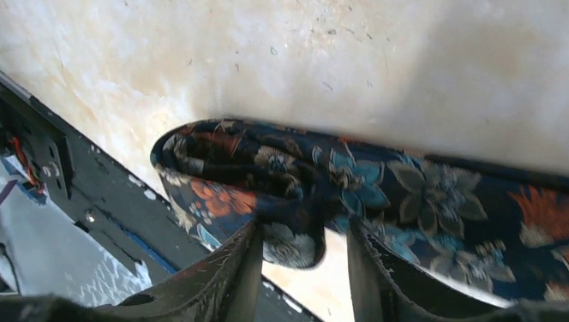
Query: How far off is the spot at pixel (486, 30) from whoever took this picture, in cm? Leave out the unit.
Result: 10.2
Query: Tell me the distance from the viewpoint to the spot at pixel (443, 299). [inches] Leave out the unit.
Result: 2.8
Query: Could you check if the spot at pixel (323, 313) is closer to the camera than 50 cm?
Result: yes
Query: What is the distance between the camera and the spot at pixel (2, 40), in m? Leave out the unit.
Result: 0.306
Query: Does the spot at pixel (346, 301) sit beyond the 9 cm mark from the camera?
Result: yes
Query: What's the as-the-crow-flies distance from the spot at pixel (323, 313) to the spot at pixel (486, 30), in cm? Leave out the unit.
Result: 16.3
